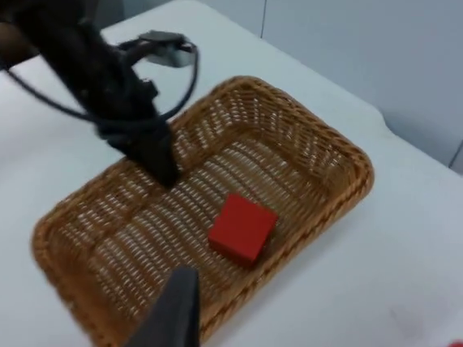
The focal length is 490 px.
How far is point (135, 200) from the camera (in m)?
0.601
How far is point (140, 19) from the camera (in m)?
1.002
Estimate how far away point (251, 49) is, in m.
0.937
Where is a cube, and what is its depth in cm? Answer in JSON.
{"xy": [242, 228], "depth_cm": 56.0}
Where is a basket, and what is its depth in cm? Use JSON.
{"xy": [301, 124], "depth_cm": 61.1}
